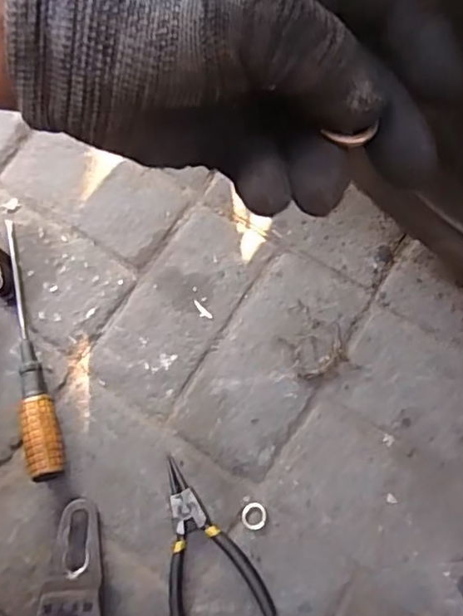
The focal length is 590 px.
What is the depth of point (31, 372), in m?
0.530
